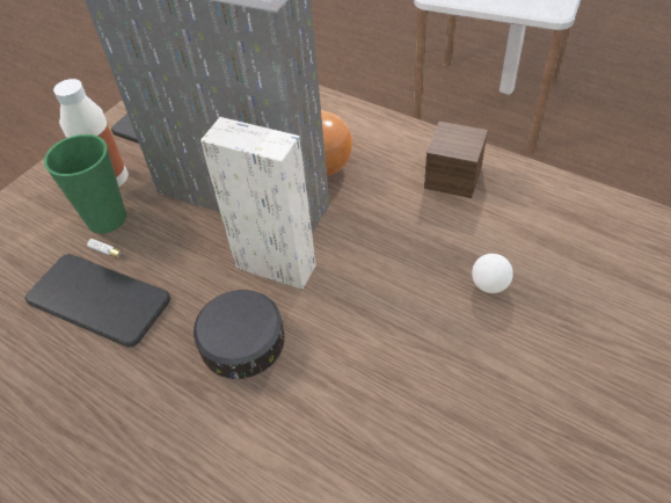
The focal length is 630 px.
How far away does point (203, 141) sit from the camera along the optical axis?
55.2cm

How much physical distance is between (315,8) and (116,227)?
218.0cm

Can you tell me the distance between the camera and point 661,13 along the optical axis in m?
2.488

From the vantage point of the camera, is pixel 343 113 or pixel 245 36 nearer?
pixel 245 36

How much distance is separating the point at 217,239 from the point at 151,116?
0.152 meters

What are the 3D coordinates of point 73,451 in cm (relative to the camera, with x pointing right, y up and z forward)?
(-23.5, -17.9, 56.7)

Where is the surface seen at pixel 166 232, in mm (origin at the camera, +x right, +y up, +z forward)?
(-197, 23, 732)

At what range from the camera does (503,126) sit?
6.921 feet

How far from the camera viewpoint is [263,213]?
0.595 m

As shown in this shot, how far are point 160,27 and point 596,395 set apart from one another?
1.682 feet

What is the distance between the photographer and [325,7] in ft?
8.754

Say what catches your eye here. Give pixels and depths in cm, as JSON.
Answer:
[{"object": "box", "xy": [208, 60], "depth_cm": 57.0}, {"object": "battery", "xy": [106, 248], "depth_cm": 70.7}, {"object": "phone", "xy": [99, 299], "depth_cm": 66.4}, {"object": "can", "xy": [239, 334], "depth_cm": 59.5}]

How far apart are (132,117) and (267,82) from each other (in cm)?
20.1

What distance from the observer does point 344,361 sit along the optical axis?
611 millimetres

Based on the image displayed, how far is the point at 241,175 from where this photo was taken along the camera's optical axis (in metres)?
0.565

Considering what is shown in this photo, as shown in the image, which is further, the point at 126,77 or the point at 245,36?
the point at 126,77

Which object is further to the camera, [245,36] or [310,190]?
[310,190]

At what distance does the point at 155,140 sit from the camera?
27.37 inches
